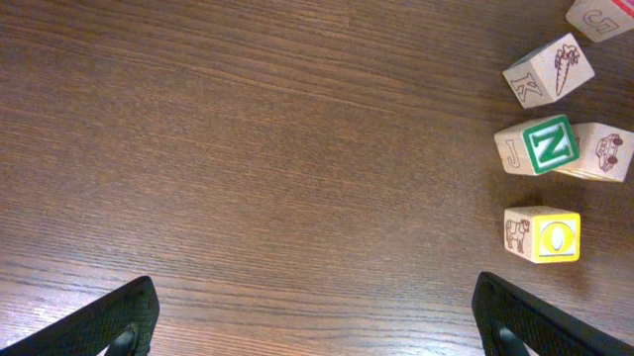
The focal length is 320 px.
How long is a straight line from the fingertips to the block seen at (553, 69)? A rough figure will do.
About 8 inches straight-line.
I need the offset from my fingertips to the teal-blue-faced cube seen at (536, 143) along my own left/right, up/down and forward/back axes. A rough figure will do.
Move 5 inches right, 0 inches up and 5 inches forward.
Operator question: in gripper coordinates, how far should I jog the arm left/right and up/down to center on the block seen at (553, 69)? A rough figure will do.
The alignment correction needed for the block seen at (553, 69) in the gripper's own frame is 6 inches right and 2 inches up.
